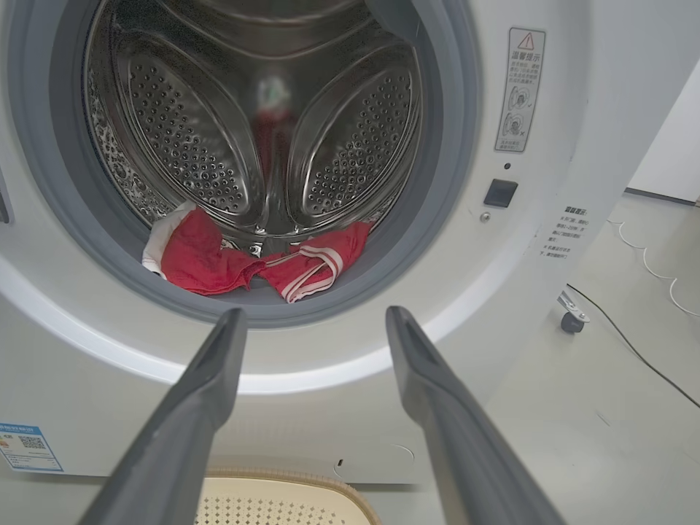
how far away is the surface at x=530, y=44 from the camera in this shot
251 millimetres.
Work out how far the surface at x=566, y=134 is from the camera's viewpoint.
275 millimetres.
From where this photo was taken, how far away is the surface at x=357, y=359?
374 millimetres.
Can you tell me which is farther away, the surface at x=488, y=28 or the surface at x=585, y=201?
The surface at x=585, y=201.
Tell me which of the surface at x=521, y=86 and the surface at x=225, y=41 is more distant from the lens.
The surface at x=225, y=41.
